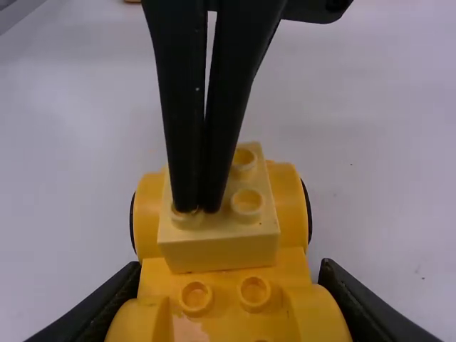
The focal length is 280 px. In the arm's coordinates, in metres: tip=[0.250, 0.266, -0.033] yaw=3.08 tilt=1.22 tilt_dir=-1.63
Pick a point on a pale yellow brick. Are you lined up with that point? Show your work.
Pale yellow brick: pixel (217, 249)
Where the gripper would land, going straight down: (230, 276)
Offset right in the picture ≈ -0.003 m
Offset up in the picture ≈ -0.004 m
Picture right, in the arm's axes = (cos(yaw), sin(yaw)) = (cos(3.08), sin(3.08)) = (-0.998, 0.062)
Picture up, in the arm's axes = (-sin(yaw), cos(yaw)) = (-0.062, -0.998)
Move = offset right × picture right + offset up × picture up = -0.003 × (-0.998, 0.062) + (-0.004) × (-0.062, -0.998) = (0.003, 0.004) m
Target = tip + move = (0.250, 0.266) + (0.003, 0.004) = (0.253, 0.270) m
Distance to move = √(0.003² + 0.004²) = 0.005 m
Lined up (within 0.02 m)? 0.005 < 0.02, so yes
